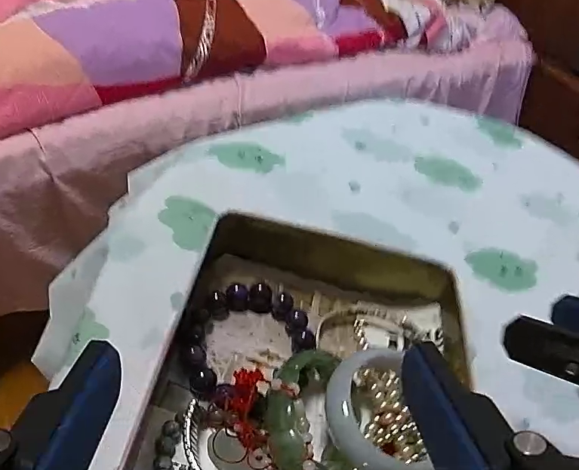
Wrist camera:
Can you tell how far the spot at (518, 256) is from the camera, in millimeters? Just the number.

357

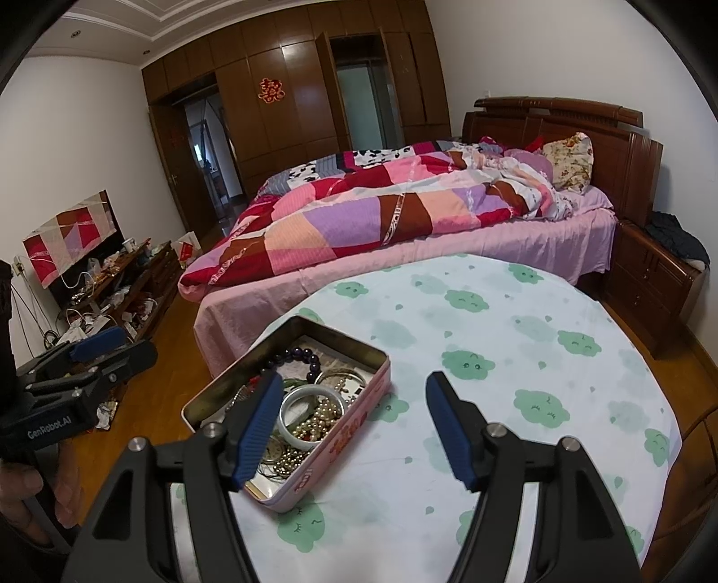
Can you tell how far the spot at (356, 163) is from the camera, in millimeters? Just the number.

1829

